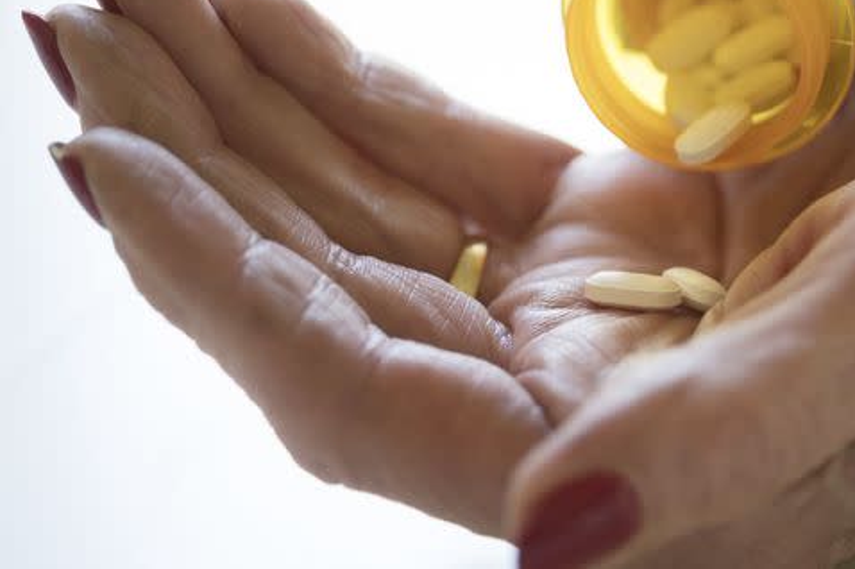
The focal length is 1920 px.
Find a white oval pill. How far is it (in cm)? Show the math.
Pixel: (632, 290)
Edges: (585, 287), (682, 296)
Apparent span = sqrt((682 - 585)^2 + (296 - 287)^2) = 97 px
True span: about 1.4 cm
Distance = focal length * true span / apparent span = 1920 * 1.4 / 97 = 27.7 cm
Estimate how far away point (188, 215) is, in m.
0.232
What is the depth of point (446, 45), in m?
0.374
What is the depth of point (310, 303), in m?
0.232
